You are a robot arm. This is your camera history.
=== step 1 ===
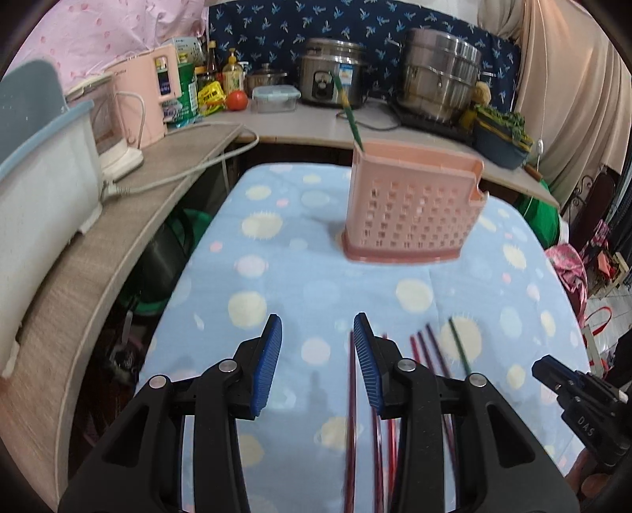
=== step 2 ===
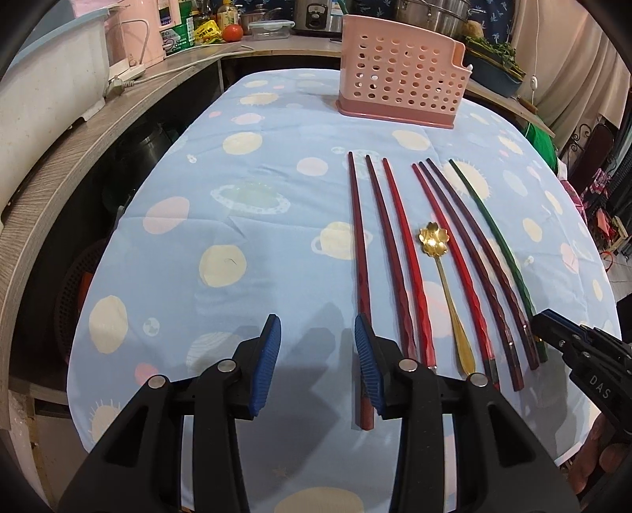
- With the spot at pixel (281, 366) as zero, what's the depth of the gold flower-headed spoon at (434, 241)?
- 4.4 centimeters
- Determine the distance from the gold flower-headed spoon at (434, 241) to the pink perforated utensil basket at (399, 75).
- 22.9 centimeters
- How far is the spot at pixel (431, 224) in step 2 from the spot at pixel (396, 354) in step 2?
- 12.8 centimeters
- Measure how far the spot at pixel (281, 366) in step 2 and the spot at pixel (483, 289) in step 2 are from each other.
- 16.1 centimeters
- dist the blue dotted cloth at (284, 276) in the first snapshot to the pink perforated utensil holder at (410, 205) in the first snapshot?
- 17.3 centimeters
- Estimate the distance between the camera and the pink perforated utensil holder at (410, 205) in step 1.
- 25.5 centimeters
